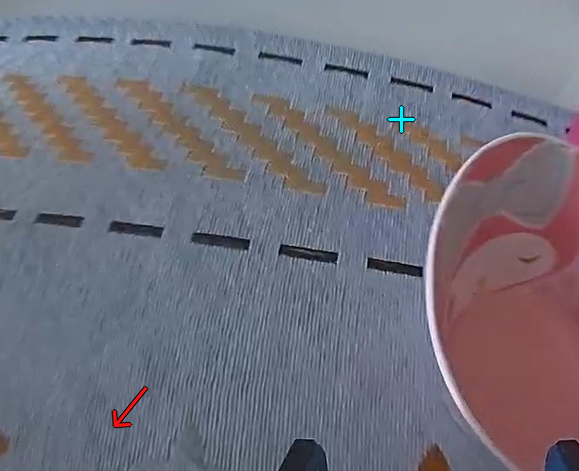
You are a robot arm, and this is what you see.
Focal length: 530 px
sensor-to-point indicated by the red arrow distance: 19cm
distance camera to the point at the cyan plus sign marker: 29cm
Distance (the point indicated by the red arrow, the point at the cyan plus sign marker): 21cm
